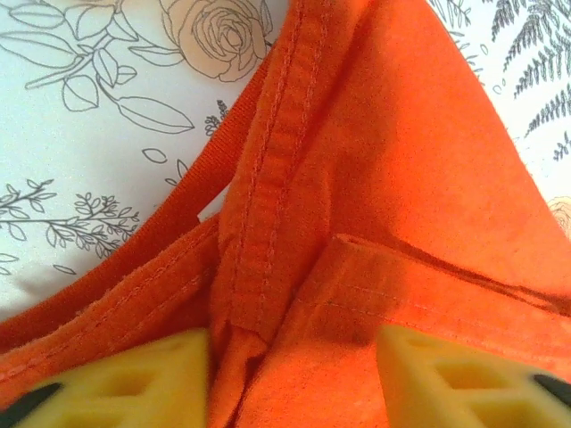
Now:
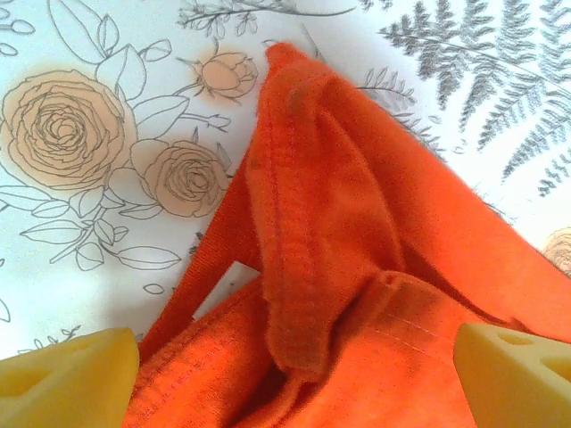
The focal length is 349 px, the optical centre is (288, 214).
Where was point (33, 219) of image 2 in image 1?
[10, 22]
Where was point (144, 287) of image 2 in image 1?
[144, 150]
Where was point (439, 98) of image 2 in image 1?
[492, 27]
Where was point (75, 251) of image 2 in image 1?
[62, 81]
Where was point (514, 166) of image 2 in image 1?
[540, 121]
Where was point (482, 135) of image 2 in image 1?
[520, 80]
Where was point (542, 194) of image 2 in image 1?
[555, 158]
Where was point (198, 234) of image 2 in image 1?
[220, 102]
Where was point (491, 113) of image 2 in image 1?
[533, 60]
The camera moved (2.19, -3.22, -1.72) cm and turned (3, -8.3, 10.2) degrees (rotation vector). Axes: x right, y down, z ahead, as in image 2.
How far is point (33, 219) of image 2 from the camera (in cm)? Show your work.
In image 1: (10, 22)
Lens distortion: small
With the camera's turn undone = (10, 22) rotated by (-3, 8.3, -10.2) degrees = (66, 104)
Shift in y = 104 − 219 = -115 px
Pixels from centre = 104 − 214 = -110 px
Depth = (focal length × move down − pixels from centre × move ahead) ÷ shift = (349 × (-3.22) − (-110) × (-1.72)) ÷ (-115) = (-1123.78 − 189.2) ÷ (-115) = -1312.98 ÷ (-115) = 11.4 cm
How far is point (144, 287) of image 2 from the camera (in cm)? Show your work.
In image 1: (144, 150)
Lens distortion: small
With the camera's turn undone = (144, 150) rotated by (-3, 8.3, -10.2) degrees = (194, 192)
Shift in y = 192 − 287 = -95 px
Pixels from centre = 192 − 214 = -22 px
Depth = (focal length × move down − pixels from centre × move ahead) ÷ shift = (349 × (-3.22) − (-22) × (-1.72)) ÷ (-95) = (-1123.78 − 37.84) ÷ (-95) = -1161.62 ÷ (-95) = 12.2 cm
